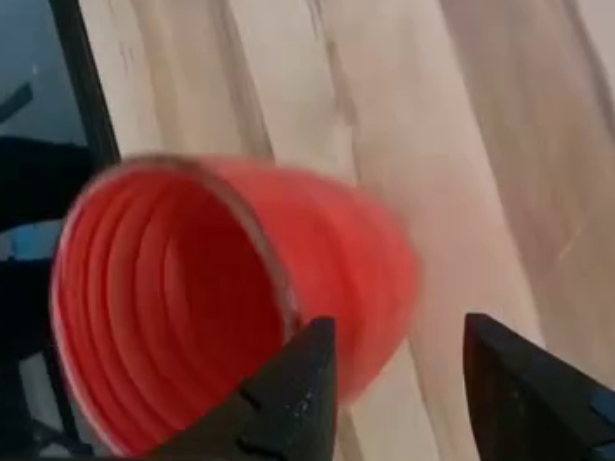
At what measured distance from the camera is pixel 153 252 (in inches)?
7.10

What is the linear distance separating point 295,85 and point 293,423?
0.639 ft

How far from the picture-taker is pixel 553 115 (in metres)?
0.184

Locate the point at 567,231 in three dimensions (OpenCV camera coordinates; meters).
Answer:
(0.088, 0.000, 0.184)

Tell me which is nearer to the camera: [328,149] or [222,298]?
[222,298]

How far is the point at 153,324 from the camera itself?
0.596 feet

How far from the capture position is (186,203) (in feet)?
0.567

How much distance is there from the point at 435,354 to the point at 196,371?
0.092 meters

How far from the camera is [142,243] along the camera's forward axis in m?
0.175

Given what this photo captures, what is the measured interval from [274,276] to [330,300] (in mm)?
17

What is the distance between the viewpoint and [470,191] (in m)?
0.202

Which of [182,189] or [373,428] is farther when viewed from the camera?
[373,428]

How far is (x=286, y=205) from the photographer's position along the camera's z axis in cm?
13.8

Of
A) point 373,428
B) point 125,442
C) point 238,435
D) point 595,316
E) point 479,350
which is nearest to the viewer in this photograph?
point 238,435

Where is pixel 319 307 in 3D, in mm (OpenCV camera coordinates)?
(3, 18, 129)

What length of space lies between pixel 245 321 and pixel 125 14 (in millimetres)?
185

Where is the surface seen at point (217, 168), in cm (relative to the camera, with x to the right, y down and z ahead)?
(-2.1, -1.4, 13.2)

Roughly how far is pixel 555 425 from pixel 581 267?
0.134 metres

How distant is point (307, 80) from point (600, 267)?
0.135m

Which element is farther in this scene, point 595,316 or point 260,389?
point 595,316

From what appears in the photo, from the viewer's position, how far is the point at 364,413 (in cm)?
23.4

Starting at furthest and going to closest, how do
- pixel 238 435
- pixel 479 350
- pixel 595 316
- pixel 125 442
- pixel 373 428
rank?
pixel 373 428, pixel 595 316, pixel 125 442, pixel 479 350, pixel 238 435

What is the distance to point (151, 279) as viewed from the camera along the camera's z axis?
0.182 metres
